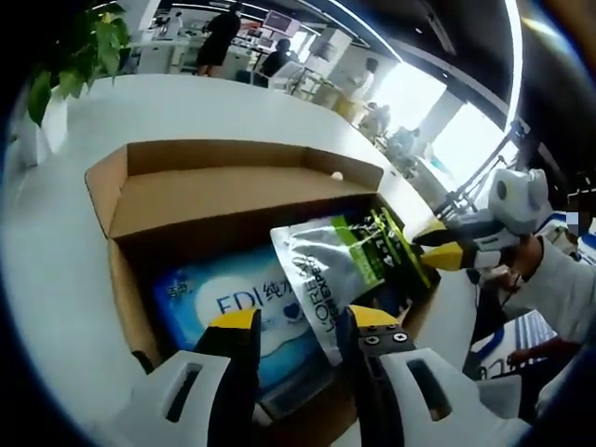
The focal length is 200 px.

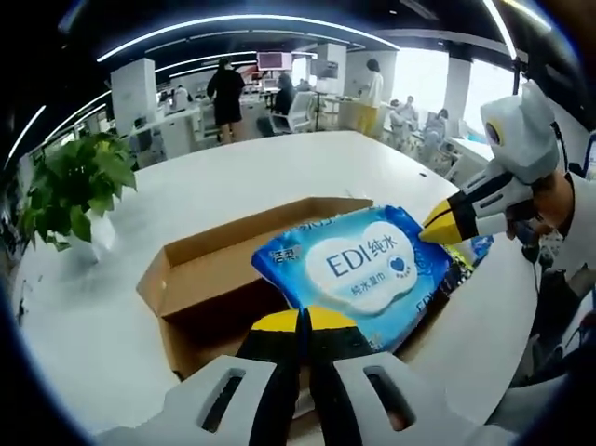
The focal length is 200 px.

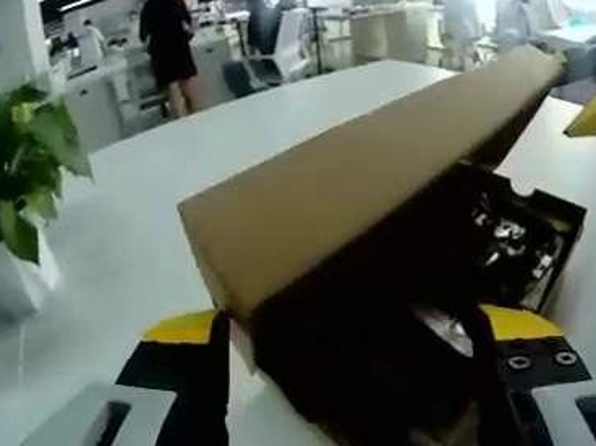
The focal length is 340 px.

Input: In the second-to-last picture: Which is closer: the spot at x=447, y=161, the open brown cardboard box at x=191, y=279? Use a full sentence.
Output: The closer one is the open brown cardboard box at x=191, y=279.
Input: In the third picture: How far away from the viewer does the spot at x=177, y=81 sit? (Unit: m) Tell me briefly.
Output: I'd say 2.419 m.
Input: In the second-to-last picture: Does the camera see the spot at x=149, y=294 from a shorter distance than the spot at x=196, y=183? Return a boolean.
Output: True
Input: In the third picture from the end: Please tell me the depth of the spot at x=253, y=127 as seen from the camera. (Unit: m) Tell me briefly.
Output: I'd estimate 0.408 m.
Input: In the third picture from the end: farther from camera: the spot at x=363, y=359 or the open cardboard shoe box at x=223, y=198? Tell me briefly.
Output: That would be the open cardboard shoe box at x=223, y=198.
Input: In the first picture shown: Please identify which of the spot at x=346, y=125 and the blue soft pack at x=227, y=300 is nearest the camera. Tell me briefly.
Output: The blue soft pack at x=227, y=300, it seems.
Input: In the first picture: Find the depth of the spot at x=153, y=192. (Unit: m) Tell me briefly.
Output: Looks like 0.129 m.
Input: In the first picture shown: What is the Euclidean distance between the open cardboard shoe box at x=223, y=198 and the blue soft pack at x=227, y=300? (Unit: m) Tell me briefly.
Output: They're about 0.080 m apart.
